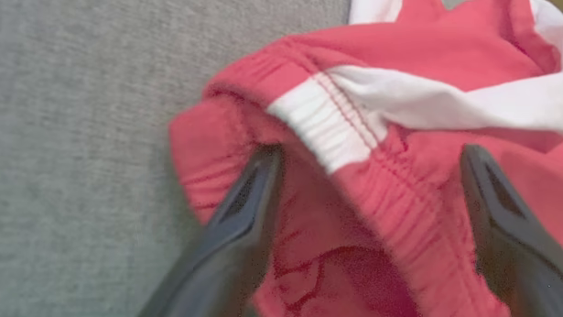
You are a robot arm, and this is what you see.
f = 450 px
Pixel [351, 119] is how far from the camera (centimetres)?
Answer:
Approximately 10.5 cm
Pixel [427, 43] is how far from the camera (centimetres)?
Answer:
Approximately 13.7 cm
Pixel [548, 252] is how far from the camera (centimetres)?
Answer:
Approximately 7.1 cm
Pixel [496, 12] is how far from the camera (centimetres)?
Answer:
Approximately 18.9 cm
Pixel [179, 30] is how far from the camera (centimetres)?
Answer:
Approximately 12.0 cm
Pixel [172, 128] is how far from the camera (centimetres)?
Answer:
Approximately 10.9 cm
